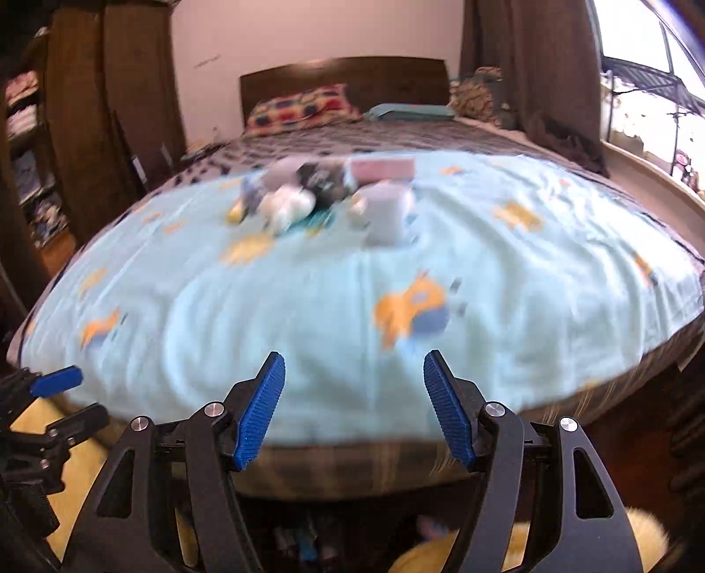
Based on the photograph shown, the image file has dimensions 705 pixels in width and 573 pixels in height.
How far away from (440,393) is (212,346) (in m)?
0.17

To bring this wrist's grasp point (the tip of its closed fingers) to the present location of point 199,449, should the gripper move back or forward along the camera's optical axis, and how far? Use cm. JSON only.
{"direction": "back", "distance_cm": 7.6}

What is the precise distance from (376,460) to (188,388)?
0.14 m

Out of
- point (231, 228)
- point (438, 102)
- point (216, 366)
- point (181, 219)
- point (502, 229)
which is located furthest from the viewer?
point (438, 102)

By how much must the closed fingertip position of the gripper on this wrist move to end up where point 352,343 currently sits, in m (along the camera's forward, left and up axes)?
(0.042, 0.000, 0.002)

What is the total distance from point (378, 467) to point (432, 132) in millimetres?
1108

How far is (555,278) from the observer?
0.19 m

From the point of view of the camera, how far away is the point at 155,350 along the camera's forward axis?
184 millimetres

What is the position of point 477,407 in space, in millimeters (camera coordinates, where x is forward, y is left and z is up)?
(74, -40, -37)

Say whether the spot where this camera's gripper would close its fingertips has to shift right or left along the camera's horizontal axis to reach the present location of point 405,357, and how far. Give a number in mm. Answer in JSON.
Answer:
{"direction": "right", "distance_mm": 32}

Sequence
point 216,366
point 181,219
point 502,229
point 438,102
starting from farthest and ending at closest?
point 438,102 → point 181,219 → point 502,229 → point 216,366

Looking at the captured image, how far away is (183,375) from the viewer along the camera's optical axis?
0.17m

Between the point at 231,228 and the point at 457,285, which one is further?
the point at 231,228

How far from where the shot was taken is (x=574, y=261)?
200 mm

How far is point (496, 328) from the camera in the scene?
16.1 centimetres

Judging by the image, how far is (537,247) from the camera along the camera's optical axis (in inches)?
8.62

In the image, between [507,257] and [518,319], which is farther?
[507,257]

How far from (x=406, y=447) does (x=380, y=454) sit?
17 mm

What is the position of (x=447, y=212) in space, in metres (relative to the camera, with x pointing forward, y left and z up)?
(0.291, -0.111, 0.089)

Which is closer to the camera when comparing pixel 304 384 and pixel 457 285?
pixel 304 384

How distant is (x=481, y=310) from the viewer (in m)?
0.17

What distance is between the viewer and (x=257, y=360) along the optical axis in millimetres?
172

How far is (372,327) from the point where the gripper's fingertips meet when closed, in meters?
0.05

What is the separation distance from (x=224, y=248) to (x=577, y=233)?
44.9 cm

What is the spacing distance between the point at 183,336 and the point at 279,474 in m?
0.13

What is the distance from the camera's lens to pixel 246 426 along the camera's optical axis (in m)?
0.07

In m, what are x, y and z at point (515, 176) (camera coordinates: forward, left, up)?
(0.441, -0.332, 0.231)
